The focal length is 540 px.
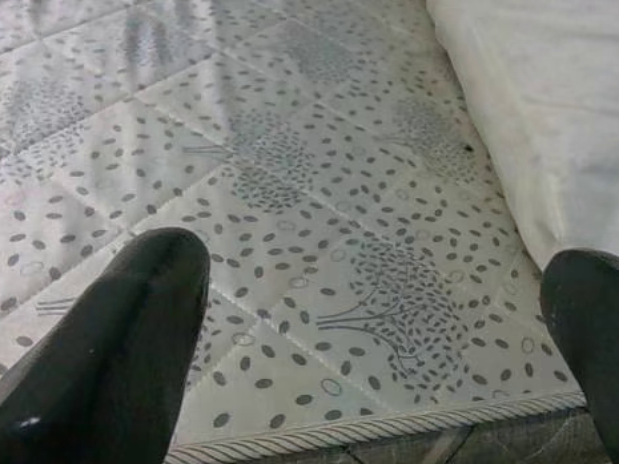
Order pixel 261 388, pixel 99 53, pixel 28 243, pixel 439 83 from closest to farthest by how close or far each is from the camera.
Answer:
pixel 261 388 → pixel 28 243 → pixel 99 53 → pixel 439 83

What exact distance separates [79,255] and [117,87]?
0.163 m

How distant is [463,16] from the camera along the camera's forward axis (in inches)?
17.56

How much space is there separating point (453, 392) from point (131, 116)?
0.291m

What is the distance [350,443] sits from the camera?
0.884 feet

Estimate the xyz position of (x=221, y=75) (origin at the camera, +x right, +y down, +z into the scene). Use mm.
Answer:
(-71, -129, 449)

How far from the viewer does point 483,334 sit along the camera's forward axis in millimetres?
316

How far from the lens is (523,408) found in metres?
0.290

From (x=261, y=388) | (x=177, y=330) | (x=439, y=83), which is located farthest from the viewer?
(x=439, y=83)

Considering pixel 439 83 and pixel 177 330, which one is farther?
pixel 439 83

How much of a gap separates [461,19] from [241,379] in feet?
1.150

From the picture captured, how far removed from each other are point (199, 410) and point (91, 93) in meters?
0.261

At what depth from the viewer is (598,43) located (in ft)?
1.080

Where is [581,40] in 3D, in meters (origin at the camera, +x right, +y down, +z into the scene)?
(0.178, -0.125, 0.339)

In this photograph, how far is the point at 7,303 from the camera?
0.956ft

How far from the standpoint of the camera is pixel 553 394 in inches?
11.71

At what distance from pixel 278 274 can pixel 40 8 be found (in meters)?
0.339

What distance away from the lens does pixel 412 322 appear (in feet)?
1.030

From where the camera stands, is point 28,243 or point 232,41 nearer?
point 28,243

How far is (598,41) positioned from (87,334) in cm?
36.2

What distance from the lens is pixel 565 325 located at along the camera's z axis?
9.3cm

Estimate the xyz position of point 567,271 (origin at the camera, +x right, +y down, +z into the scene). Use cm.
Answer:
(4.7, 0.7, 9.4)

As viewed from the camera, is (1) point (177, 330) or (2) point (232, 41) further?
(2) point (232, 41)
